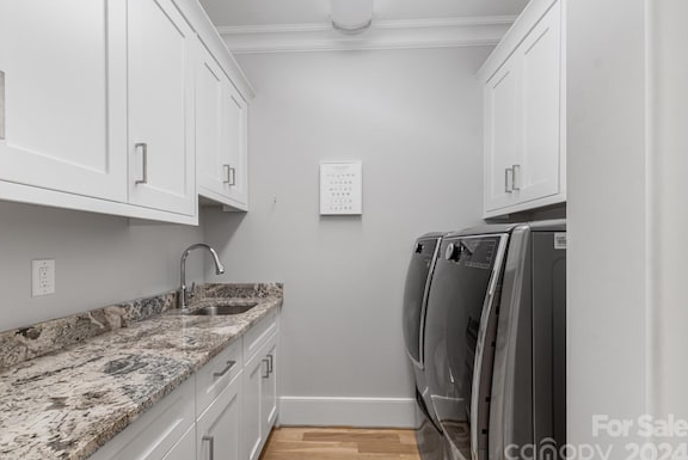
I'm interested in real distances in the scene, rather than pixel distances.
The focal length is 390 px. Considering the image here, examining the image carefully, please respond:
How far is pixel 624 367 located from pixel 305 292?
218 cm

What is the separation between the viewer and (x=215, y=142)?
2022 millimetres

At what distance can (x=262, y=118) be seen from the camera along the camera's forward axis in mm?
2654

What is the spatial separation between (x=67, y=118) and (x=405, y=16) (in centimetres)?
216

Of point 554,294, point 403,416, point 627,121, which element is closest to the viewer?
point 627,121

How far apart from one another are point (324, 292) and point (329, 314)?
0.15 metres

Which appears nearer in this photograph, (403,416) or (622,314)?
(622,314)

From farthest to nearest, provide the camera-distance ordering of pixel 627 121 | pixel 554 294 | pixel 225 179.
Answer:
1. pixel 225 179
2. pixel 554 294
3. pixel 627 121

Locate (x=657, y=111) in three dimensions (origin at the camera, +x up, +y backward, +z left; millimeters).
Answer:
(151, -512, -399)

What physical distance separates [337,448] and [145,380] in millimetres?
1705

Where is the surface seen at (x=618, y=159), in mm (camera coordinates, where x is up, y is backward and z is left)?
(101, -577, -393)

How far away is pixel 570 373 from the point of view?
2.31 ft

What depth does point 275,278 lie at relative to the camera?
2629mm

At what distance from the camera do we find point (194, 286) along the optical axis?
2463mm

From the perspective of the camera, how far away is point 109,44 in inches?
43.4

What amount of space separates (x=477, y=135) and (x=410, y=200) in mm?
611

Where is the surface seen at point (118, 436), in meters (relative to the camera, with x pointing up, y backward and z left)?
(-0.41, -0.77, 0.45)

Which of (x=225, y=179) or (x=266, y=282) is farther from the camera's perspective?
(x=266, y=282)

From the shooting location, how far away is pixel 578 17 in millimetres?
680

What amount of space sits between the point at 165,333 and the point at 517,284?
1.23 meters

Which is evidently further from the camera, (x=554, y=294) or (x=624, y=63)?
(x=554, y=294)

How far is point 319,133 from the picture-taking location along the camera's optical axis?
2642mm

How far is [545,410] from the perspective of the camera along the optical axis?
107cm
